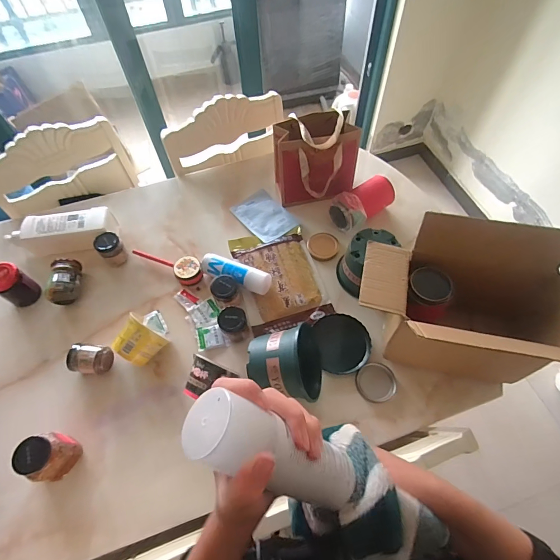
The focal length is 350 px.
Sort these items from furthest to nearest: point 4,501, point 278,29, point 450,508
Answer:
1. point 278,29
2. point 4,501
3. point 450,508

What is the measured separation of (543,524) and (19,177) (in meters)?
2.19

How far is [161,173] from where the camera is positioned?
178.2cm

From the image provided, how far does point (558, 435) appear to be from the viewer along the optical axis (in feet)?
4.54

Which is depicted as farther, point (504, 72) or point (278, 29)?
point (278, 29)

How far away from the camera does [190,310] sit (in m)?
0.79

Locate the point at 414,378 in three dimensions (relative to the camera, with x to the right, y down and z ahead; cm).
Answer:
(27.2, 19.9, 69.8)

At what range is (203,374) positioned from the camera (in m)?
0.63

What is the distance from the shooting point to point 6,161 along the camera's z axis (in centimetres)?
89.6

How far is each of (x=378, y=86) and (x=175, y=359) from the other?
1.60m

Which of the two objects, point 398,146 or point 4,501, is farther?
point 398,146

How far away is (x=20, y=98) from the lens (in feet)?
7.12

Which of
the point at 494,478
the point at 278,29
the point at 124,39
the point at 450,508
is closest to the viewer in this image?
the point at 450,508

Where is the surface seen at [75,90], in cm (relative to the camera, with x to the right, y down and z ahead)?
(-99.0, -91.4, 167.2)

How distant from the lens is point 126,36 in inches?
52.40

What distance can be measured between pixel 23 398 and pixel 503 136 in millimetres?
1899

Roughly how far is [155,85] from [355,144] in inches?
72.64

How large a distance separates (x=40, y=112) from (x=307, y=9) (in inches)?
59.97

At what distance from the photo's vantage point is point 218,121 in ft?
3.19

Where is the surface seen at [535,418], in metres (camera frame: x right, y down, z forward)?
(1.058, 0.576, 1.434)

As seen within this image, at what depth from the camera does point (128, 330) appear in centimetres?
67.5

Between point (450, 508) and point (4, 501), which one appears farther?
point (4, 501)

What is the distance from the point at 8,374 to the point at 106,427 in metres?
0.26
